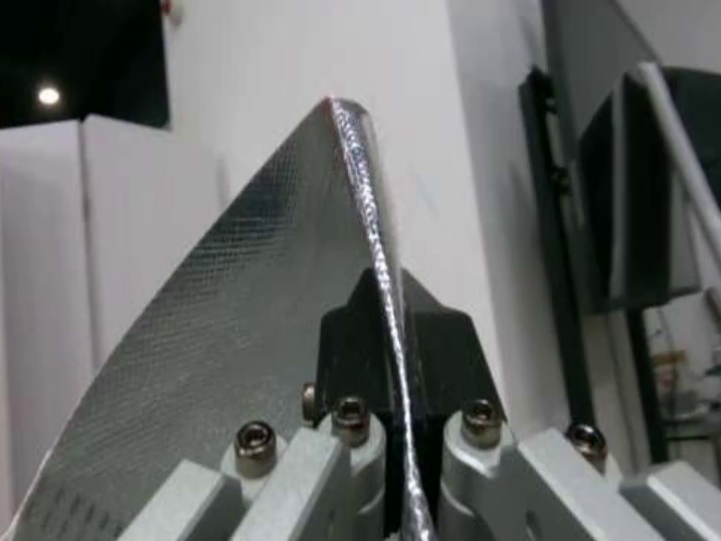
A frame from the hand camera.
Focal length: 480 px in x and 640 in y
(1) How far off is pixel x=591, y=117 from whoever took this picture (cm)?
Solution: 100.3
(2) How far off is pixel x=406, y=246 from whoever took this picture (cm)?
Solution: 110.4
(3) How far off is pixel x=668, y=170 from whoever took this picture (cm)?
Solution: 125.1
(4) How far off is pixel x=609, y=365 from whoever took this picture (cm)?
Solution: 112.0
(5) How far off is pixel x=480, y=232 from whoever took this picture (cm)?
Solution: 96.9
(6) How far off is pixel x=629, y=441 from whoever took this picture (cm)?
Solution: 113.9
